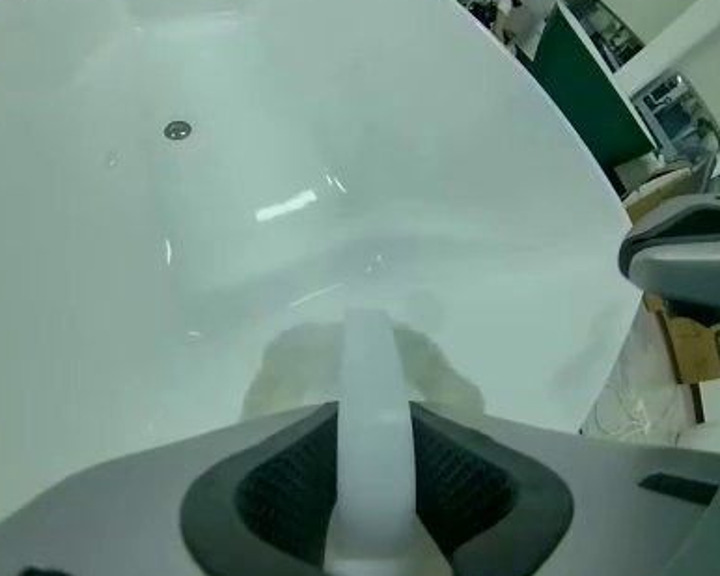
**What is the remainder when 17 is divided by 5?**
The remainder when 17 is divided by 5 is 2.

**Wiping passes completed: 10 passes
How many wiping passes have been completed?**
10 passes

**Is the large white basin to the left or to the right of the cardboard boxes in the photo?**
Left

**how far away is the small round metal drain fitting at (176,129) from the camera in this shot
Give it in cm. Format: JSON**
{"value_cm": 53.3}

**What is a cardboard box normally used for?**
A cardboard box is normally used for storing or transporting goods.

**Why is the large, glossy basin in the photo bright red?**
The large, glossy basin is not red; it is white.

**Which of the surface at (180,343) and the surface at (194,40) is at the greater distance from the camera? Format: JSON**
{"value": "surface at (194,40)"}

